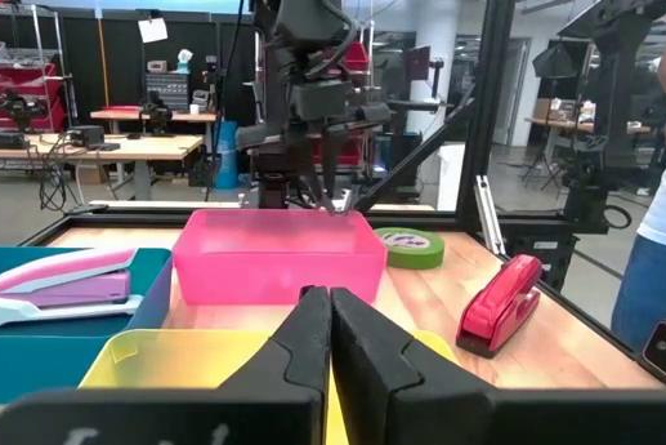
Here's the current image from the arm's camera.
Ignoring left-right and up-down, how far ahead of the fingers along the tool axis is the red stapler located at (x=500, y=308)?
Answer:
approximately 26.8 cm
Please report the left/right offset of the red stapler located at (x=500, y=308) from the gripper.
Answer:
right: 19.5 cm
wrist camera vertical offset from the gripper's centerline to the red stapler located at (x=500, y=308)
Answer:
down: 15.4 cm
